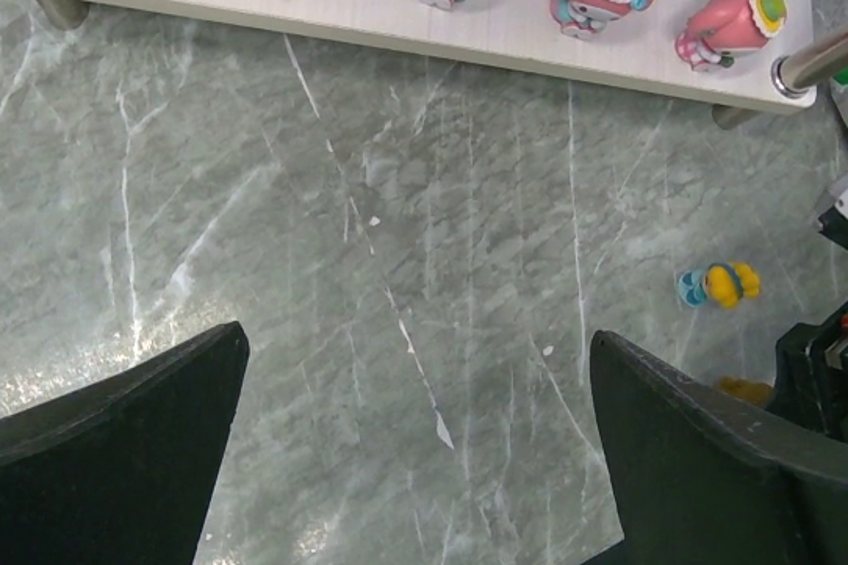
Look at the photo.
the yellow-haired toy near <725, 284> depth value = 394 millimeters
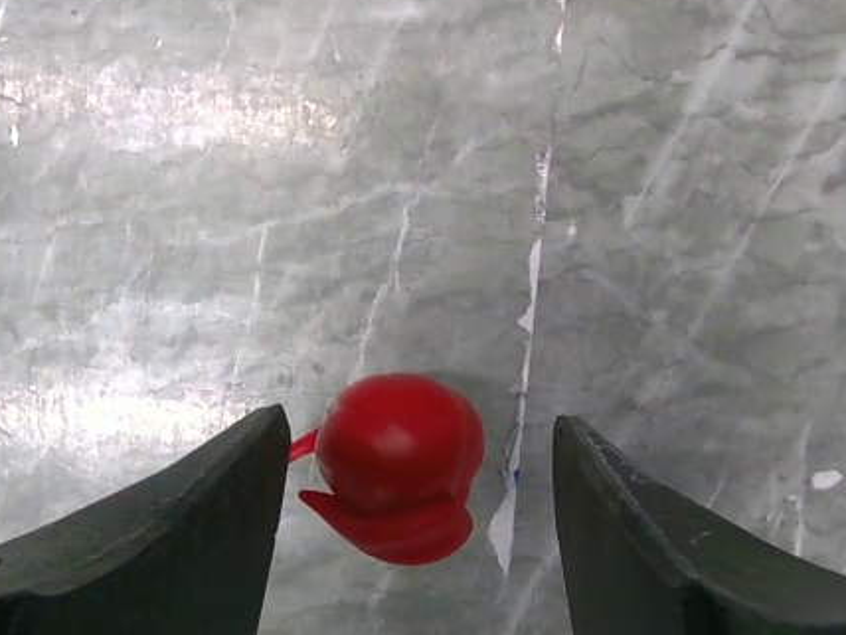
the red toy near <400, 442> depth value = 148 millimeters
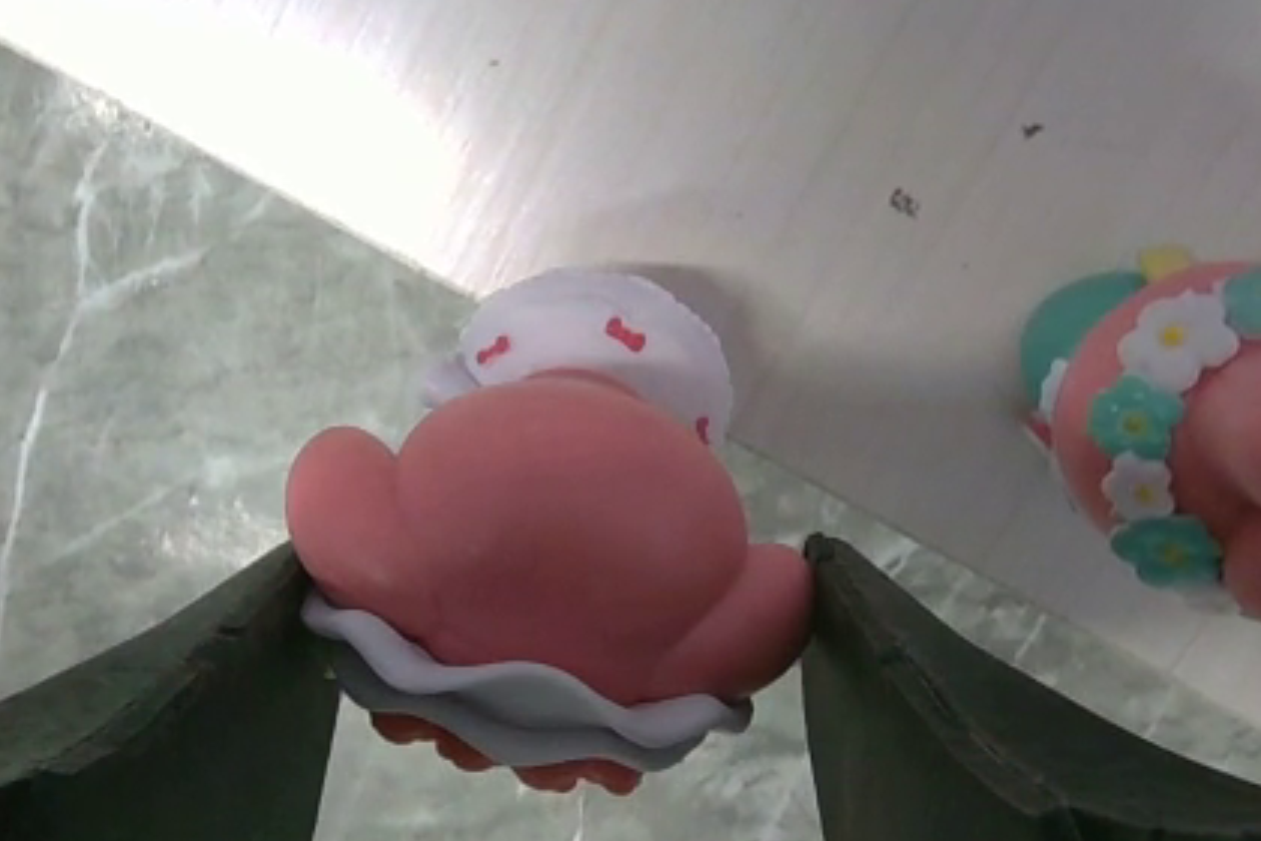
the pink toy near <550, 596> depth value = 116 millimeters
